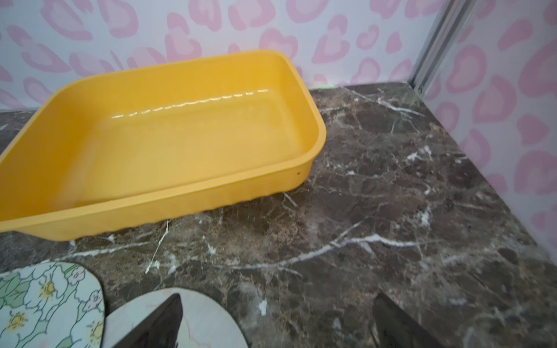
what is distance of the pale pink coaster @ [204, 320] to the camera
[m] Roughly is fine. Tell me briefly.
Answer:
About 0.18 m from the camera.
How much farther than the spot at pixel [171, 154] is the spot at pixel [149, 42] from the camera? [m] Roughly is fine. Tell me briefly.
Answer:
The gap is 0.06 m.
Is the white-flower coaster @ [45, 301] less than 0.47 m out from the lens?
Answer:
yes
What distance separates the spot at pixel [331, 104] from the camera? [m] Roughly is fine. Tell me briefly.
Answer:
0.36 m or so.
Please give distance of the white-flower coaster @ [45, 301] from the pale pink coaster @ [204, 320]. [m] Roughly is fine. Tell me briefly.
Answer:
Around 0.17 m.
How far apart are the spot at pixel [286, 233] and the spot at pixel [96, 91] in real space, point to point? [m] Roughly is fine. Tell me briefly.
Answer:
I'd say 0.37 m.
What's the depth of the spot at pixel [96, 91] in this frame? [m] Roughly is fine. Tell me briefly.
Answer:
I'd estimate 0.32 m.
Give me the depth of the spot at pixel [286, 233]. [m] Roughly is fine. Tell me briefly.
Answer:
It's roughly 0.22 m from the lens.
